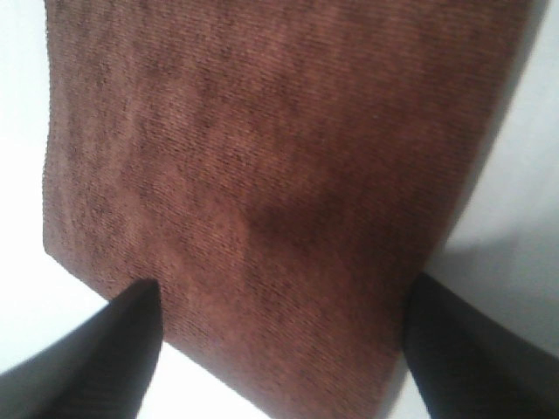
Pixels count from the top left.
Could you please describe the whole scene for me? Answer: A reddish-brown piece of material with a slightly fuzzy, cloth-like texture lies on a pale surface. Two dark, blurry gripper fingertips reach in from the bottom of the view. The surface looks brighter on the left and greyer on the right.
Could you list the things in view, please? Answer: I can see a reddish-brown piece of cloth-like material, a pale surface and two dark gripper fingertips.
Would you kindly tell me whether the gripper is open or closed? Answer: It's open.
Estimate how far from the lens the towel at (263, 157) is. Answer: That's 131mm.
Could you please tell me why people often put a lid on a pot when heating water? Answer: A lid keeps heat and steam in, so the water heats up faster and uses less energy.
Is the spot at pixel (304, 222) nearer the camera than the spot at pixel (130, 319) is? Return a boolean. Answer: False
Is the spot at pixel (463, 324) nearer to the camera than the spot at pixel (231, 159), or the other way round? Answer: The spot at pixel (463, 324) is nearer.
